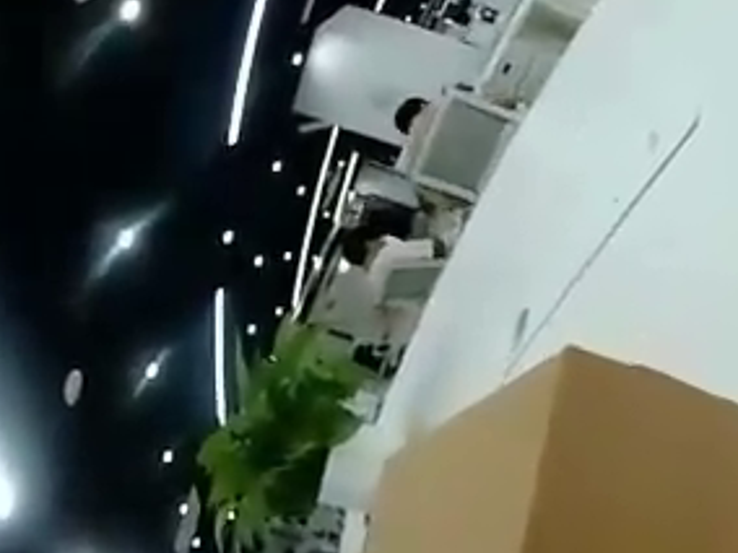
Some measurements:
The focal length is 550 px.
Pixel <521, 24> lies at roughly 304 centimeters from the camera.
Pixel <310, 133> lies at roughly 609 centimeters from the camera.
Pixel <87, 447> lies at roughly 412 centimeters from the camera.
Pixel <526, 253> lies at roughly 57 centimeters from the camera.
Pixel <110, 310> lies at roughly 422 centimeters from the camera.
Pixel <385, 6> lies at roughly 585 centimeters from the camera.
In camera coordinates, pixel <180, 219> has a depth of 480 centimeters.
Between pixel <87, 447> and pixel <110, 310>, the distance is 114 centimeters.
